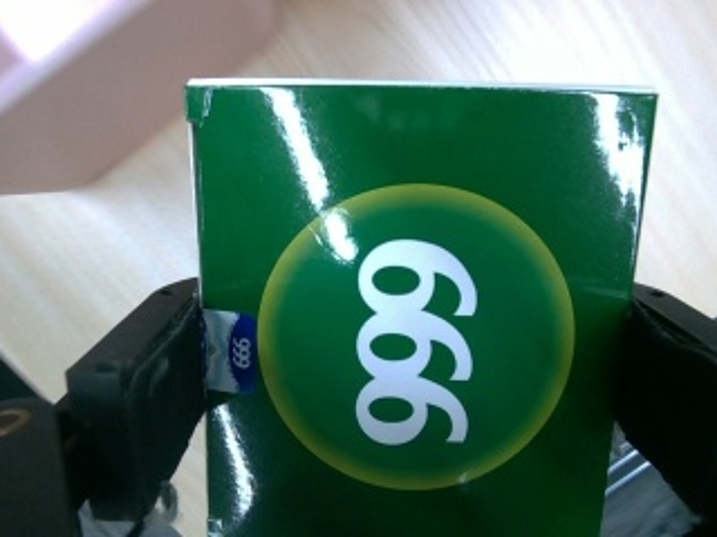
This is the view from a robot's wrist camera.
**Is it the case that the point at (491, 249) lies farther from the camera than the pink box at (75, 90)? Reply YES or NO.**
NO

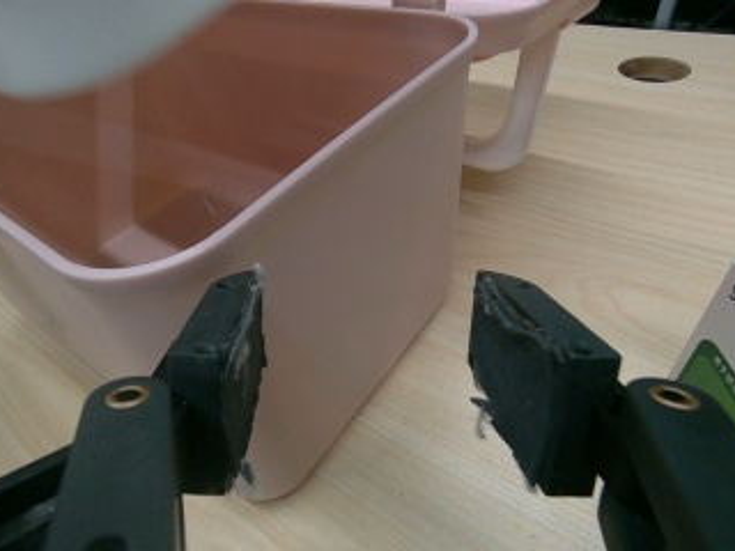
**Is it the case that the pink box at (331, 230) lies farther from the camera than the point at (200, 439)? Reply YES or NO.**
YES

